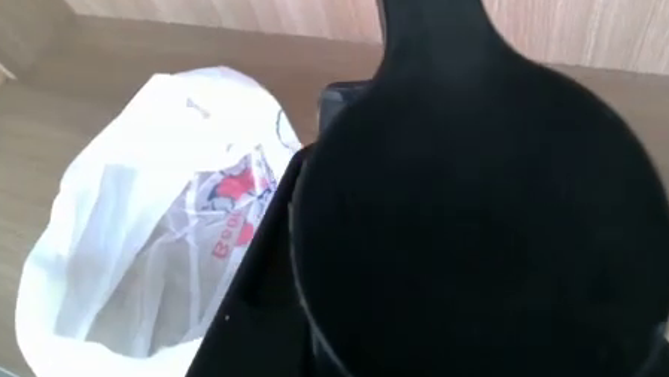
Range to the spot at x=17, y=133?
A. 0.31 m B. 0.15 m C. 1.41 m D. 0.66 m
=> D
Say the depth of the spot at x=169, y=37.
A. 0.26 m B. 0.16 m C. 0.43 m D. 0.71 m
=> D
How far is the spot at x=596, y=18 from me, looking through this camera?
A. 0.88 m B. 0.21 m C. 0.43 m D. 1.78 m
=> C
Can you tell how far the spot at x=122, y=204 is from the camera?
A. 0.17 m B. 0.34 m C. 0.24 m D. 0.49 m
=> D
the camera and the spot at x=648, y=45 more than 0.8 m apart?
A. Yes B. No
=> B
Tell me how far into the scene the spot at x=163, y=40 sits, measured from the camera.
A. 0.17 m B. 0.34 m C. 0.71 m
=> C
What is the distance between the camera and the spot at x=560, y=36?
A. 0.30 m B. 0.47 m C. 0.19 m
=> B
